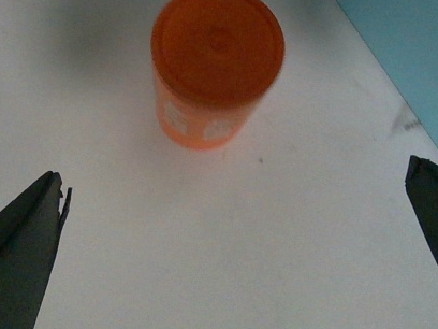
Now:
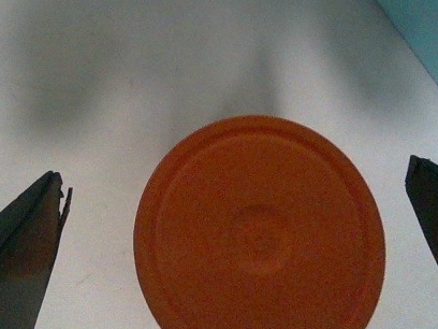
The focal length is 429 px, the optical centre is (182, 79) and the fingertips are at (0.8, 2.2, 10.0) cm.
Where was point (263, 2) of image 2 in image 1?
out of view
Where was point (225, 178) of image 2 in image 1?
[203, 13]
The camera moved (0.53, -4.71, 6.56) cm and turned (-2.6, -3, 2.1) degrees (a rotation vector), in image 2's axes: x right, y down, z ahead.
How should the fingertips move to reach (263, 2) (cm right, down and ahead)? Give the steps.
Match in image 1: out of view, so can't triangulate
Depth ≈ 17.6 cm
Right of the camera = (x - centre x) · depth / focal length = (263 - 182) · 17.6 / 429 = 3.3 cm
Down from the camera = (y - centre y) · depth / focal length = (2 - 79) · 17.6 / 429 = -3.2 cm
Offset = (right, down, depth) - fingertips = (3.3, -3.2, 17.6) - (0.8, 2.2, 10.0) = (2.5, -5.4, 7.6) cm
Between the fingers? no
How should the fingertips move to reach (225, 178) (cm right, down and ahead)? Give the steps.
Match in image 1: (203, 13)
Lens distortion: small
Without the rotation = (203, 13) rotated by (2.6, 3, -2.1) degrees = (223, -9)
Parallax in y = -9 - 178 = -187 px
Pixels from centre = -9 - 79 = -88 px
Depth = (focal length · move down - pixels from centre · move ahead) / parallax = (429 · (-4.71) - (-88) · 6.56) / (-187) = (-2020.59 - (-577.28)) / (-187) = -1443.31 / (-187) = 7.7 cm
Right of the camera = (x - centre x) · depth / focal length = (225 - 182) · 7.7 / 429 = 0.8 cm
Down from the camera = (y - centre y) · depth / focal length = (178 - 79) · 7.7 / 429 = 1.8 cm
Offset = (right, down, depth) - fingertips = (0.8, 1.8, 7.7) - (0.8, 2.2, 10.0) = (0.0, -0.4, -2.3) cm
Between the fingers? maybe
